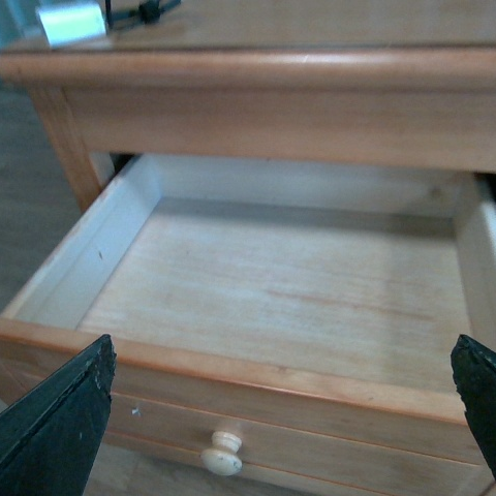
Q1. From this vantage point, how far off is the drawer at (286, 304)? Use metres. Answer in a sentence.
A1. From where the picture was taken, the drawer at (286, 304) is about 0.37 metres away.

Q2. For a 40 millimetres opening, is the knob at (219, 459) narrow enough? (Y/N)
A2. Y.

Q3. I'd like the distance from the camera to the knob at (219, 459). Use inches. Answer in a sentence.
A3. From the viewpoint of this photo, the knob at (219, 459) is 9 inches away.

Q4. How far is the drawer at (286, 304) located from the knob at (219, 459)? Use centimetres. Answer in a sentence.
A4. As the crow flies, the drawer at (286, 304) to the knob at (219, 459) is 16 centimetres.

